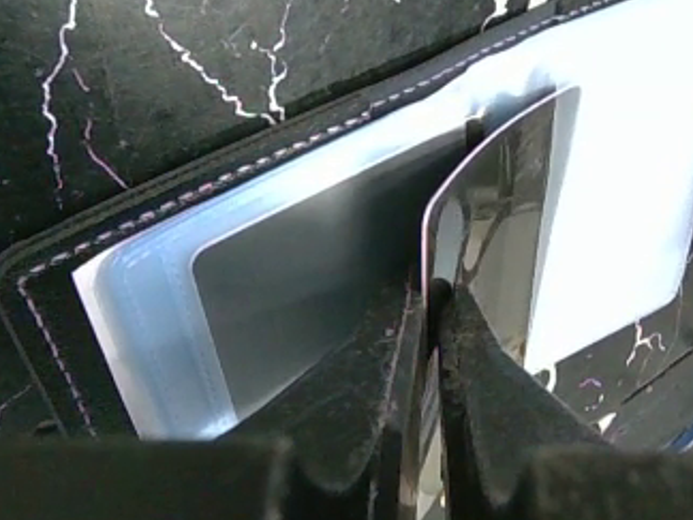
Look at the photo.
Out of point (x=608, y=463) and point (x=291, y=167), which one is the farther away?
Point (x=291, y=167)
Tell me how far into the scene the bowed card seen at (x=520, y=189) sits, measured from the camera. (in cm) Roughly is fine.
16 centimetres
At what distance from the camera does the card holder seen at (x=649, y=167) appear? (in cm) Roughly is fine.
19 centimetres
